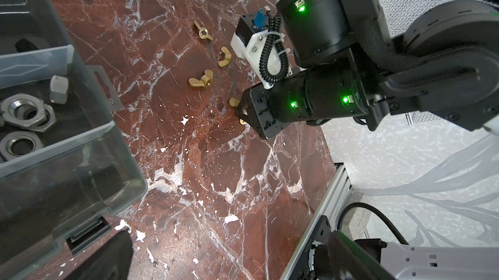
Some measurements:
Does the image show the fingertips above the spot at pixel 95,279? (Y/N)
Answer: Y
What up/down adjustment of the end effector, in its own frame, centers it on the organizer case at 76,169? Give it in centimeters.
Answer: 2.9 cm down
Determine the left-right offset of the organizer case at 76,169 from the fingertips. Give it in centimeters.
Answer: 15.1 cm to the left
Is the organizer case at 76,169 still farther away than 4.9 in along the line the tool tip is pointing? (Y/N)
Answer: N
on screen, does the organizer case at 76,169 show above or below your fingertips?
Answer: above
